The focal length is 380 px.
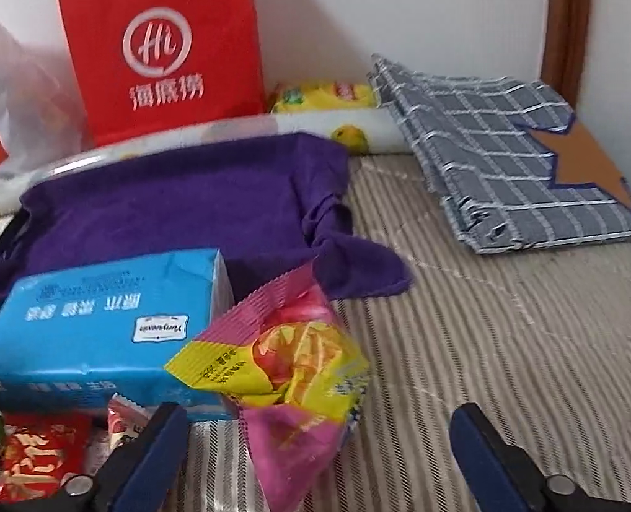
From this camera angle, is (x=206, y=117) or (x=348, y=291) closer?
(x=348, y=291)

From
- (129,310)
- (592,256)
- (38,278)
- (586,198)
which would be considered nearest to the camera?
(129,310)

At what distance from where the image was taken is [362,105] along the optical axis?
46.3 centimetres

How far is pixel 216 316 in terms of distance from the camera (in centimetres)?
18.1

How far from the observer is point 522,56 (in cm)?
50.6

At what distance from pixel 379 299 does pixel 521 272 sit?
0.122m

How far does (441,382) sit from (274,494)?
11.7 cm

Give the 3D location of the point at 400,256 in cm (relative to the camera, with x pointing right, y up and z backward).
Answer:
(6.5, 0.1, -28.9)

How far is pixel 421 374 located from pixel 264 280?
0.366 feet

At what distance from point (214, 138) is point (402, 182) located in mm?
203

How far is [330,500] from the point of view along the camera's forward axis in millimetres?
152

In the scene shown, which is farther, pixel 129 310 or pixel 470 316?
pixel 470 316

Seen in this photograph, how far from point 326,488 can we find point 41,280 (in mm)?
208

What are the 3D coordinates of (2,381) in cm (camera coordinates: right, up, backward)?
(-16.9, -6.0, -14.5)

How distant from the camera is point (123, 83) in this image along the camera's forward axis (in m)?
0.387

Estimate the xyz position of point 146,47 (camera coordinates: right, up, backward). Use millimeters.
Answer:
(-192, 247, -362)

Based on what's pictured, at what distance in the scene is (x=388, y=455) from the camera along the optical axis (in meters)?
0.169

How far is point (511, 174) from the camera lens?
331mm

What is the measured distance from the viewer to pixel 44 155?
0.397 metres

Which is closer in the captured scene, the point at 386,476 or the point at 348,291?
the point at 386,476

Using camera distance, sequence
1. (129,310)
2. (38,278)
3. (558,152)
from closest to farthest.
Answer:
(129,310)
(38,278)
(558,152)

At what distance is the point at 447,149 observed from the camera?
318 mm

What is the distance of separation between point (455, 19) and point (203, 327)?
1.863ft
